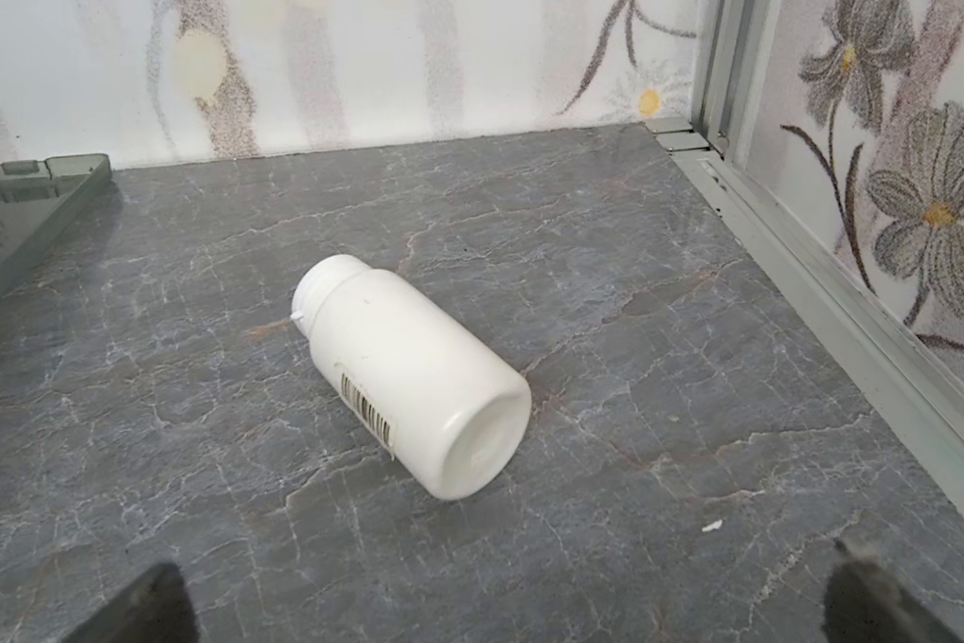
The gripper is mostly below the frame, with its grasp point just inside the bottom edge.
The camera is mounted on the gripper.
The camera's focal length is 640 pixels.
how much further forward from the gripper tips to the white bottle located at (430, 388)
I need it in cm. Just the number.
11.7

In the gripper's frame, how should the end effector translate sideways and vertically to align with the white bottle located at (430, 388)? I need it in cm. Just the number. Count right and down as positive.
[-2.5, 5.6]

